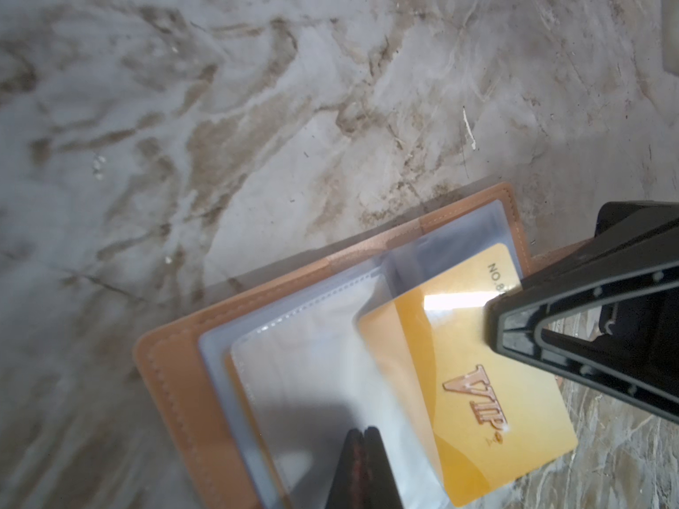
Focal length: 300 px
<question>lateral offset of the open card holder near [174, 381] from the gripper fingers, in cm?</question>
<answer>left by 5.2</answer>
